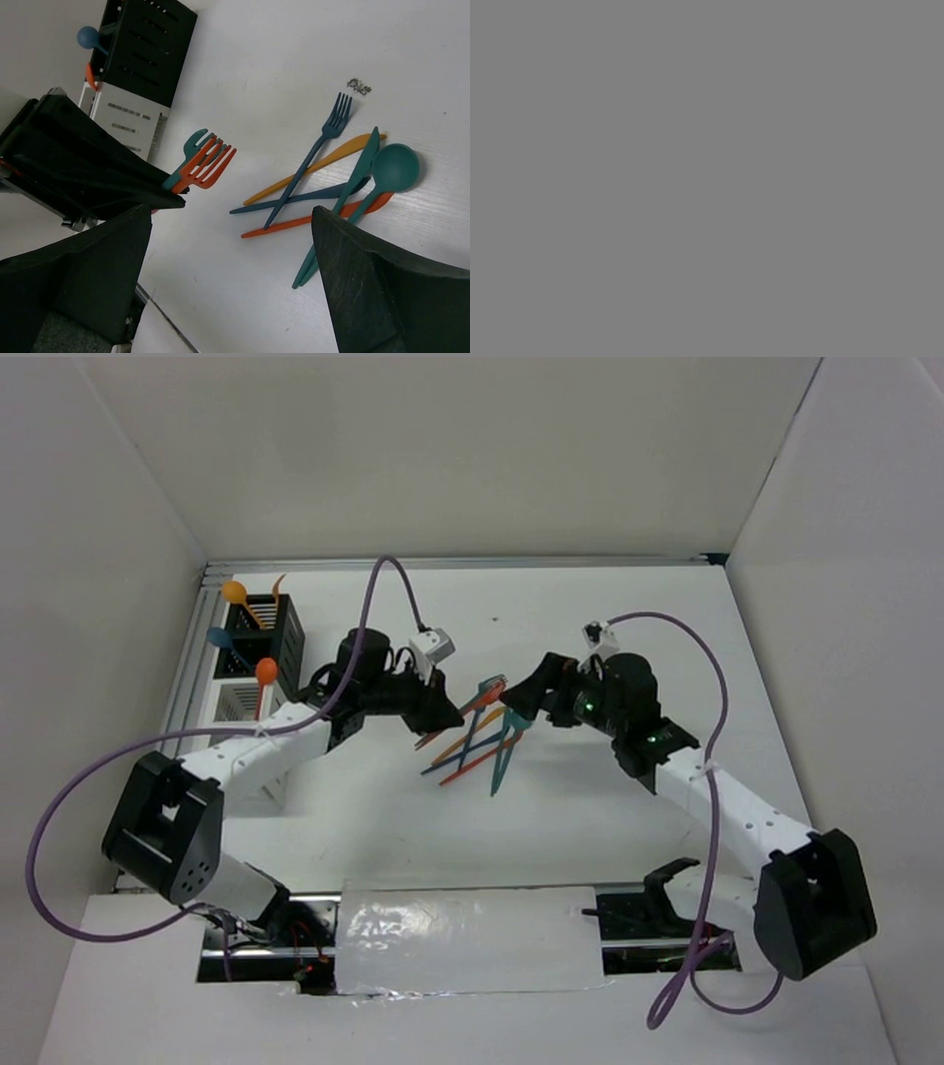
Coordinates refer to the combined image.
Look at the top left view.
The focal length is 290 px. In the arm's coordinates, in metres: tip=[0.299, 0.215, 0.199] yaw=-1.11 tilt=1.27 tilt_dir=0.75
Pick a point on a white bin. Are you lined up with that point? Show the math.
White bin: at (129, 121)
Going straight down, the gripper lands at: (365, 233)
Gap right in the picture ≈ -0.357 m
Gap up in the picture ≈ 0.209 m
Picture right, in the arm's axes = (cos(yaw), sin(yaw)) = (cos(-1.11), sin(-1.11)) = (0.445, -0.896)
Picture up, in the arm's axes = (-sin(yaw), cos(yaw)) = (0.896, 0.445)
Move = gap right · picture right + gap up · picture up = -0.357 · (0.445, -0.896) + 0.209 · (0.896, 0.445) = (0.028, 0.413) m
New position = tip + move = (0.299, 0.215) + (0.028, 0.413) = (0.327, 0.628) m
Length of the move = √(0.028² + 0.413²) = 0.414 m
Lined up (within 0.02 m)? 0.414 ≥ 0.02, so no
